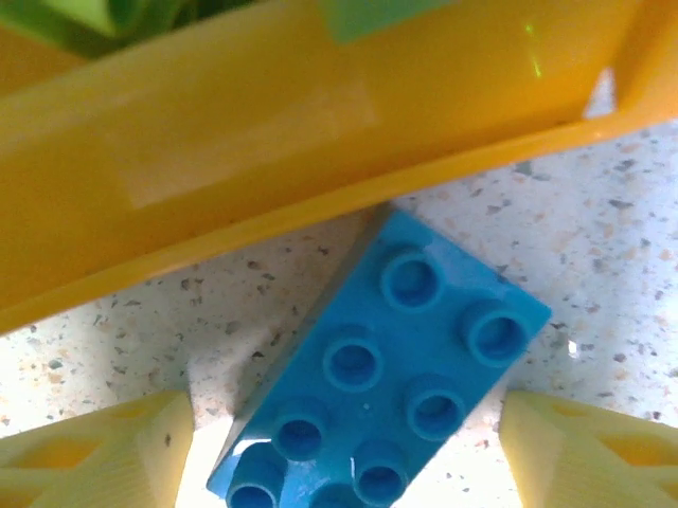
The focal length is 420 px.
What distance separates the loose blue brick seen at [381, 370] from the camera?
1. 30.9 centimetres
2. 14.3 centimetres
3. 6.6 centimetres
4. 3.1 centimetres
3

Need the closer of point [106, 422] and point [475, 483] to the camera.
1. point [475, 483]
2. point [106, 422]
2

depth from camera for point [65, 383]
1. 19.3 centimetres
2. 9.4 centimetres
2

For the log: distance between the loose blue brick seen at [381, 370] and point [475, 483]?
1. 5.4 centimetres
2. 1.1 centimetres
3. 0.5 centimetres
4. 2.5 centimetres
1

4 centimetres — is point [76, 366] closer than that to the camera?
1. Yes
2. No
2

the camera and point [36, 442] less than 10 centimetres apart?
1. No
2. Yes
2

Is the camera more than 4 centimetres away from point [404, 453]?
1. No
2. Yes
2

